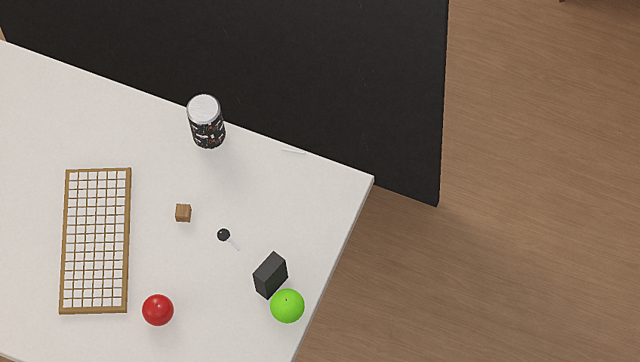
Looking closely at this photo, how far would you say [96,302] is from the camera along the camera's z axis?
334.1 cm

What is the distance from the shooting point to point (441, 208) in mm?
4406

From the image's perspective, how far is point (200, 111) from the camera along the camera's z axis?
3.381 metres

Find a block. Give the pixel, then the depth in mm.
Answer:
[183,213], 3398 mm

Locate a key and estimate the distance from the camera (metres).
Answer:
[226,237], 3.399 metres

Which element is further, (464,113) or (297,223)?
(464,113)

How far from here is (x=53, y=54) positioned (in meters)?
4.540

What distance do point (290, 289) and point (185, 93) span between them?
48.11 inches

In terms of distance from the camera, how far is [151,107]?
3526mm

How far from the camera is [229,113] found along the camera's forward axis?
4410mm

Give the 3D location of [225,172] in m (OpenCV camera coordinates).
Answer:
(-0.187, -0.017, 3.460)

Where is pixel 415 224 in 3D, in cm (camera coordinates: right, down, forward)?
(23.9, 10.9, 439.1)

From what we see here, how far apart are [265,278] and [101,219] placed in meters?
0.371

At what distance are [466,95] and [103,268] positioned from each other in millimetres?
1460

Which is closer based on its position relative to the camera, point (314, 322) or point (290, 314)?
point (290, 314)

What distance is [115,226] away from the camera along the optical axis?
11.166 feet

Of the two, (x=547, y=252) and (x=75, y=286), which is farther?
(x=547, y=252)

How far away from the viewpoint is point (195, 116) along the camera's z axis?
3377 millimetres

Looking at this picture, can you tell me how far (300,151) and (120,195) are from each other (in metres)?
0.364
